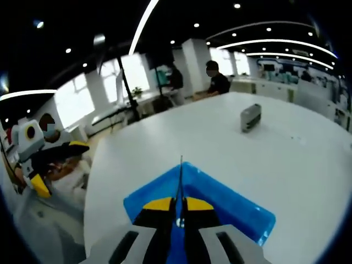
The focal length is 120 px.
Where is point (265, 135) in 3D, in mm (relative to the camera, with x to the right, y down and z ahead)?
(272, -14, 286)

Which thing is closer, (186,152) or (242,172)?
(242,172)

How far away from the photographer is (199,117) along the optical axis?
51.5 centimetres

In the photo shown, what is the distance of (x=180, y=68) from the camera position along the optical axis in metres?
3.74

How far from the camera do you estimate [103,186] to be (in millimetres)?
245

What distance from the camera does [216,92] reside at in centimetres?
170.9

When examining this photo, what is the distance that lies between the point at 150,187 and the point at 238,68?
6.37m

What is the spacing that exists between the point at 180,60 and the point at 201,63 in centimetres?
101.6

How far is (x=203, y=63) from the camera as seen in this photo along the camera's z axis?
308.8 cm

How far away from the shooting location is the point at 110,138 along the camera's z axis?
0.56m

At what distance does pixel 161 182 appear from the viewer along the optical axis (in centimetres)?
17.3

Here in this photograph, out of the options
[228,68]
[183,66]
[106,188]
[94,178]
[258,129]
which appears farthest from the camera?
[228,68]

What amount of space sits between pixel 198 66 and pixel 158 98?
2.28 m

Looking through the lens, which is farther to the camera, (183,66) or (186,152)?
(183,66)

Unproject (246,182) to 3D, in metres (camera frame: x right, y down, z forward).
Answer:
(0.128, 0.080, 0.181)

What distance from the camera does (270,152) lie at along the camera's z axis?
0.22m

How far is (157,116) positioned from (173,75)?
1.82 m
